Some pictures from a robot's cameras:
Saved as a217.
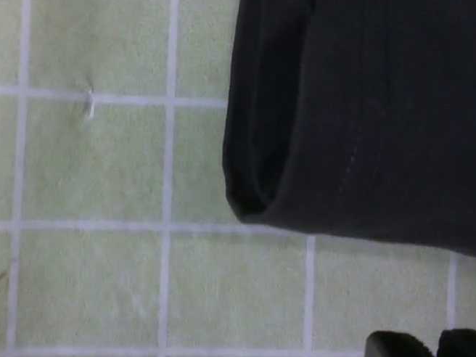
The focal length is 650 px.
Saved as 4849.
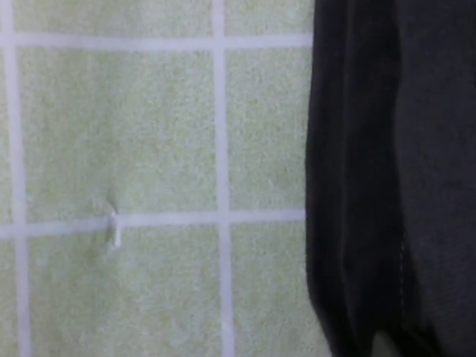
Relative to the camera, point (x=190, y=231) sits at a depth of 14.5 cm.
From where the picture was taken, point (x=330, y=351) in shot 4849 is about 15.2 cm away.
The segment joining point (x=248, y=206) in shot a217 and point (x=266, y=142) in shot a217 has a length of 2.1 cm.
